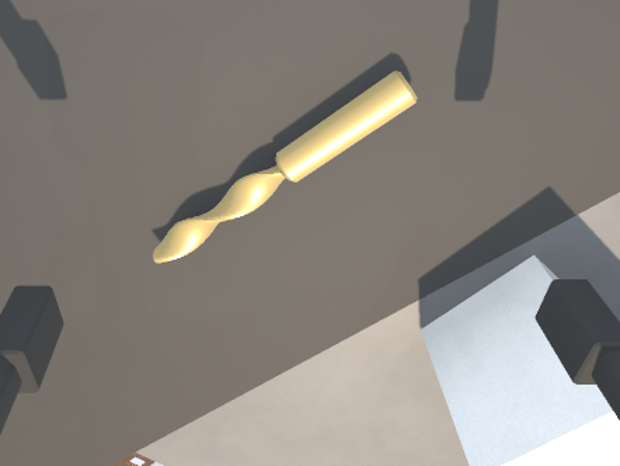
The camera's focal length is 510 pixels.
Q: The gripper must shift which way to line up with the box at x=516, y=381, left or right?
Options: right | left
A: right
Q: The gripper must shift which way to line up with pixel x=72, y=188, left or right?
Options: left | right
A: left
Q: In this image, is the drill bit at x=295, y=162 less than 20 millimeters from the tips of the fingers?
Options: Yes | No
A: No
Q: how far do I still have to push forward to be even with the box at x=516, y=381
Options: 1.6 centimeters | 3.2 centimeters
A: 1.6 centimeters
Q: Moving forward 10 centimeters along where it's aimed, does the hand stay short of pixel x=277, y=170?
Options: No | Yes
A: No
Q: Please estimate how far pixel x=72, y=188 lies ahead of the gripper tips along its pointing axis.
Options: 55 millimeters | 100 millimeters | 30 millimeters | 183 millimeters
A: 55 millimeters
